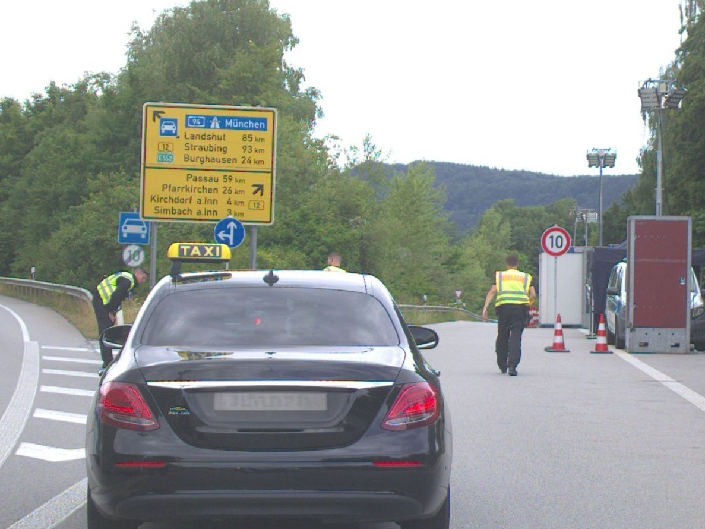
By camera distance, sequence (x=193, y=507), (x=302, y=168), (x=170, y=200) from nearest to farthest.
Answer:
(x=193, y=507) < (x=170, y=200) < (x=302, y=168)

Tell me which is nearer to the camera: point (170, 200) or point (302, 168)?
point (170, 200)

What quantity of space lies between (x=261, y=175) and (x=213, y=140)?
146cm

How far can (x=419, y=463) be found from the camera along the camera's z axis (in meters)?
9.38

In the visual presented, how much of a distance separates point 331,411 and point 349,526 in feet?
1.78

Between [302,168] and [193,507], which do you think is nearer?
[193,507]

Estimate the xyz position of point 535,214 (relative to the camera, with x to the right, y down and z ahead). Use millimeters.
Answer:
(3653, -991, 40560)

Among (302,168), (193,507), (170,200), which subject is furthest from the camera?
(302,168)

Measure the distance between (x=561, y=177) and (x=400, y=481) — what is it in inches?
1238

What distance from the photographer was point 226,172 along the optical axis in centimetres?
5074

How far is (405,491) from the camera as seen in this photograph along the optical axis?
9.40 metres

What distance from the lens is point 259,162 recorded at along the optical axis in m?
50.8

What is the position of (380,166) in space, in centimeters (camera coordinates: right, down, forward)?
(97, -335, 7013)

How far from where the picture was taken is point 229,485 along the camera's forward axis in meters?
9.35

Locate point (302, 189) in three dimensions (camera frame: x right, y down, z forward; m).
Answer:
(-1.50, -2.20, 60.61)

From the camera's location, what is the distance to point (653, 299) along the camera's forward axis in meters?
39.9

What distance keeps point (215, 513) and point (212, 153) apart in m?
41.7

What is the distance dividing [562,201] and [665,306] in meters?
2.93

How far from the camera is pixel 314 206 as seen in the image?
62.5m

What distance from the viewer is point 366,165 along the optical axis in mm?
63078

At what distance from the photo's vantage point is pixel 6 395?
2328 centimetres

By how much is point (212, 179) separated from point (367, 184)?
1203 centimetres
